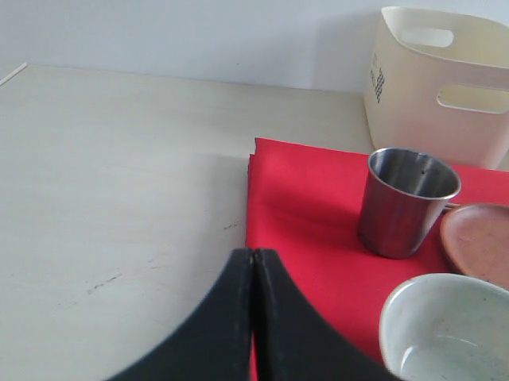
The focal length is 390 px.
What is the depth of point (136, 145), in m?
0.49
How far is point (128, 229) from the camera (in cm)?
37.1
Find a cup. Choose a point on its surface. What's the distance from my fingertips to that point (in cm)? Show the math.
Where the fingertips would meet: at (258, 276), depth: about 12.0 cm
Cup: at (404, 202), depth: about 31.6 cm
Ahead = object depth - fingertip depth = 31.6 - 12.0 = 19.6 cm
Right of the fingertips: about 12.1 cm
Down from the fingertips: about -0.8 cm
Distance = sqrt(ahead^2 + right^2 + down^2) = sqrt(19.6^2 + 12.1^2 + (-0.8)^2) = 23.0 cm
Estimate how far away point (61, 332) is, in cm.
28.4
